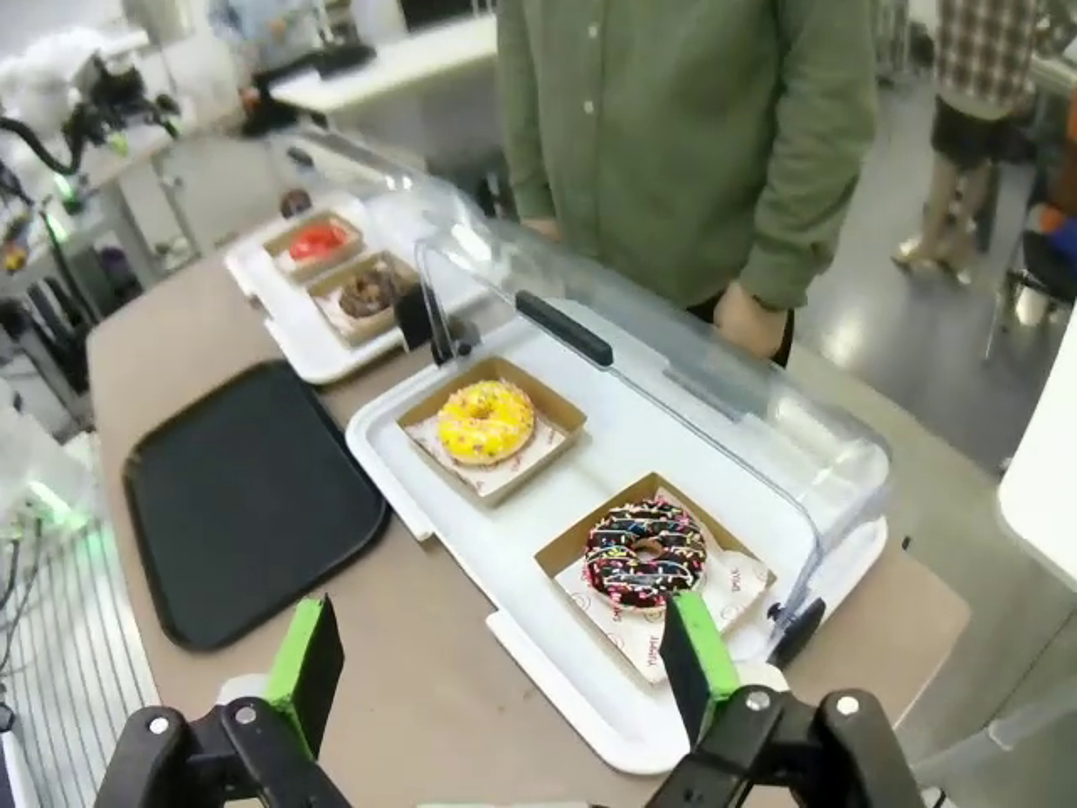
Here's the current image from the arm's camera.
Input: Which would survive longer if the image were gradually cropped from the right: the yellow donut at pixel <488, 419> or the chocolate donut at pixel <652, 526>?
(a) the yellow donut
(b) the chocolate donut
Output: a
Input: A person stands opposite the camera, facing it. Is 'reach right from the chocolate donut at pixel <652, 526>' the right advice for getting the yellow donut at pixel <488, 419>?
(a) yes
(b) no
Output: a
Input: In a list sorted by increasing x-coordinate, would an object exactly at the image centre come before or after the black tray at pixel <253, 504>?
(a) before
(b) after
Output: b
Input: A hand reaching in from which edge of the photo is more likely to knock the black tray at pixel <253, 504>, left or right?
(a) left
(b) right
Output: a
